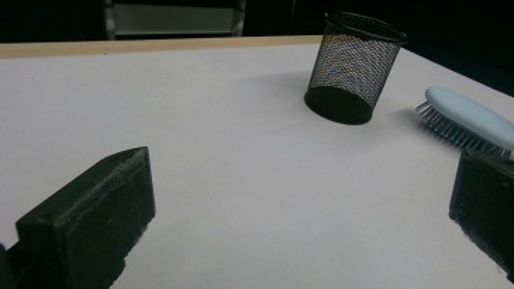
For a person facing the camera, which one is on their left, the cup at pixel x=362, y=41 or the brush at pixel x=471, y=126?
the brush
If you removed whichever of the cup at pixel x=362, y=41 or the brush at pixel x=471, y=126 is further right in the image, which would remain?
the cup
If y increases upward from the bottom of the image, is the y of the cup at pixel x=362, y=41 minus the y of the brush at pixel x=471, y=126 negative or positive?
positive
